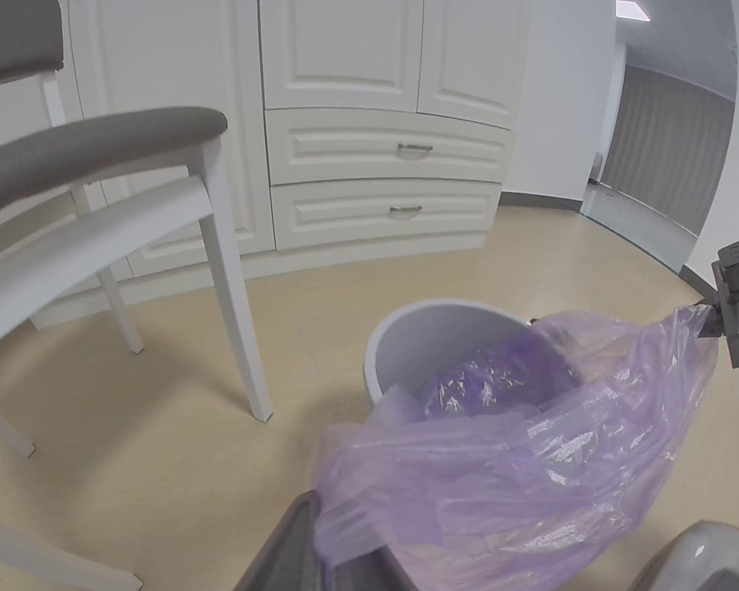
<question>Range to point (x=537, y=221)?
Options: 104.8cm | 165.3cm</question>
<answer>165.3cm</answer>
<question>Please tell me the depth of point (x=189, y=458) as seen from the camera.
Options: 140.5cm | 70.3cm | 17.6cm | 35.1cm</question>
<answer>35.1cm</answer>
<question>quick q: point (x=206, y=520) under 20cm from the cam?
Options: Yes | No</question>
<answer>No</answer>
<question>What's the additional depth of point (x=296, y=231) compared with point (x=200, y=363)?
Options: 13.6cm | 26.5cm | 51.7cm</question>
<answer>26.5cm</answer>
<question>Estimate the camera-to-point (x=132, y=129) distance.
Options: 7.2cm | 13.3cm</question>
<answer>13.3cm</answer>
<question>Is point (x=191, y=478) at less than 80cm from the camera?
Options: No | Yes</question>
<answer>Yes</answer>
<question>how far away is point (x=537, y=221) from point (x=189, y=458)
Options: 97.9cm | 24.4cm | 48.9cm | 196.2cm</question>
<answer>196.2cm</answer>
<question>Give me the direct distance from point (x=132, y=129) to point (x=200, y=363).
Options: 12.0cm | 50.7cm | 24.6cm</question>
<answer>50.7cm</answer>
